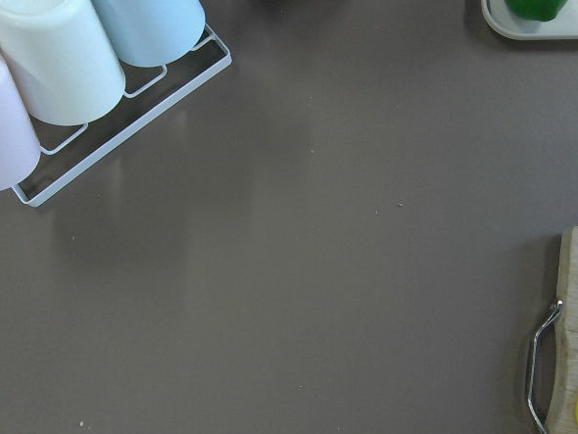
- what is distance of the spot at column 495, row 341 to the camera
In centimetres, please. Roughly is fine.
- 37 cm
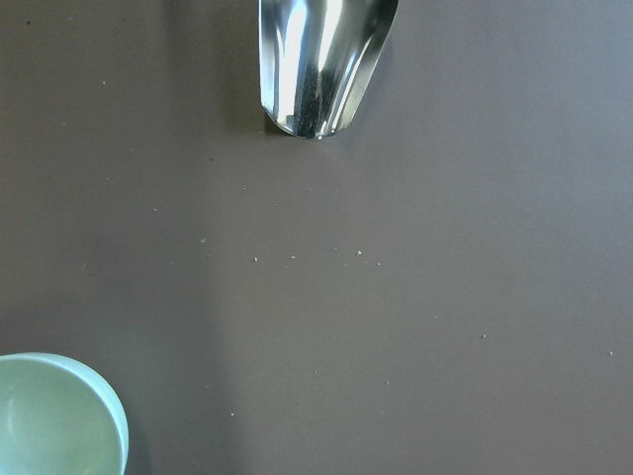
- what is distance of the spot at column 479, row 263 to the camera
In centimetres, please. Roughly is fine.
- 37 cm
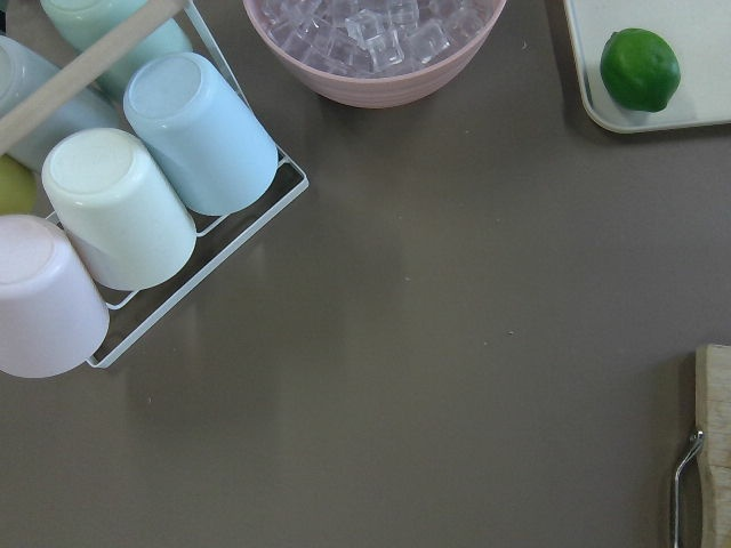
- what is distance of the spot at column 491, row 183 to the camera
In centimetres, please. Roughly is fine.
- 44 cm
